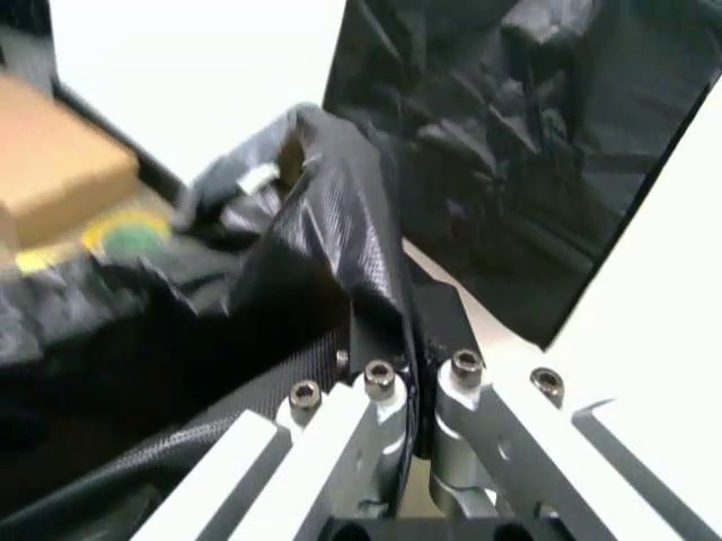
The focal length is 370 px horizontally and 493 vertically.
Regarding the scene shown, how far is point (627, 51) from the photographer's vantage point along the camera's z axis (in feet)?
0.878

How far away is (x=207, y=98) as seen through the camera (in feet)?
1.819

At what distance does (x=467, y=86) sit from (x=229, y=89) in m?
0.354

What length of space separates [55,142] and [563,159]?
69.6cm

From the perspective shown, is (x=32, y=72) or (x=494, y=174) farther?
(x=32, y=72)

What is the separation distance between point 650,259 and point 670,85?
0.150 meters

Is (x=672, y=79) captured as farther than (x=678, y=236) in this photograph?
No

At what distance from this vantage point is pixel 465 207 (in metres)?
0.363

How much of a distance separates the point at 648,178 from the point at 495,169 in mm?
115

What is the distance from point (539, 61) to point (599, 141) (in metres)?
0.069

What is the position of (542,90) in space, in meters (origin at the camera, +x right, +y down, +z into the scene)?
(0.156, -0.114, 0.304)

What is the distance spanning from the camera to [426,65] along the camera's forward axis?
0.349 meters

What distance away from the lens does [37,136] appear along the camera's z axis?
0.560 m

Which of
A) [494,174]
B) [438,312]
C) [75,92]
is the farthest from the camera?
[75,92]

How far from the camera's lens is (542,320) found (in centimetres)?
35.4

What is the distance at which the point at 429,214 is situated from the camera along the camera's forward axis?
0.385 meters

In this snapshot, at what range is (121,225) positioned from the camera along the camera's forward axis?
21.14 inches

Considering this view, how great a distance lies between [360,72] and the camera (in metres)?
0.380

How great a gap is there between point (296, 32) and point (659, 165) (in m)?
0.394

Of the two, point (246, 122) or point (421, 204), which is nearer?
point (421, 204)

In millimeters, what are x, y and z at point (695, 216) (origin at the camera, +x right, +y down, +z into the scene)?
(314, -38, 334)

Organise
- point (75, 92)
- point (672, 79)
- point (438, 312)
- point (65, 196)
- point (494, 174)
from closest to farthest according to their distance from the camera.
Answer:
point (438, 312), point (672, 79), point (494, 174), point (65, 196), point (75, 92)

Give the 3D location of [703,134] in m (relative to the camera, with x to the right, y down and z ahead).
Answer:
(0.305, -0.091, 0.317)
